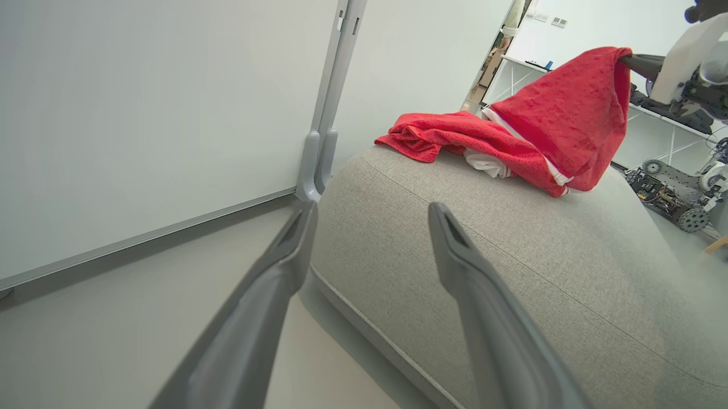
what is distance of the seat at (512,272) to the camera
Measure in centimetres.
30.8 centimetres.
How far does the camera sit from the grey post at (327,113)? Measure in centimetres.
68.1 centimetres.
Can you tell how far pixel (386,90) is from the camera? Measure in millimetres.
815 millimetres.
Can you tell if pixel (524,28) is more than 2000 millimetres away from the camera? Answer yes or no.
Yes.
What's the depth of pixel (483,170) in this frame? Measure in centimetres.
42.2 centimetres.
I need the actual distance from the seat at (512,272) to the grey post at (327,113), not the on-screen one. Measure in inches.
21.1 inches.
